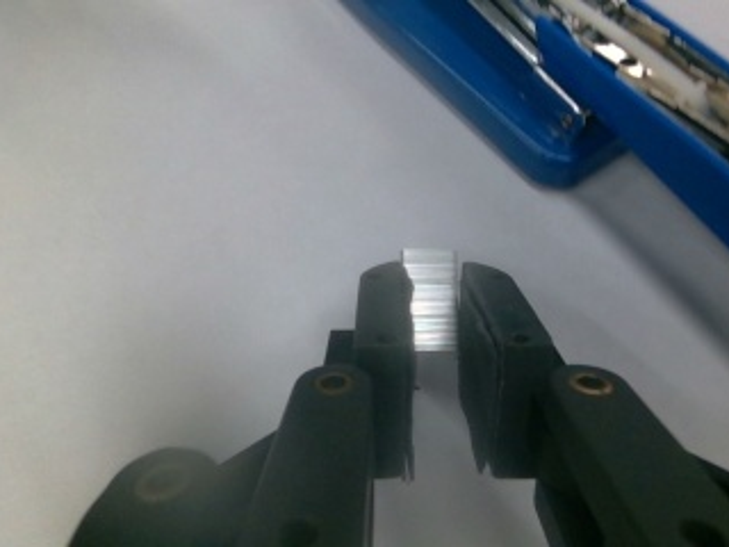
The point at (634, 374) appears at a camera distance of 11.4 cm.
Seen from the camera, of the point at (686, 377) and the point at (10, 245) the further one is the point at (10, 245).
The camera is separated from the point at (427, 441) by 11.2 cm.
Along the camera's viewing axis, the point at (452, 217) is 13.5 cm out.
The straight-line distance between the point at (10, 245) and the point at (452, 217) is 12.4 cm.
The scene depth at the point at (44, 488) is 11.5 cm.
Measured from the camera, the point at (520, 377) is 7.0 cm away.
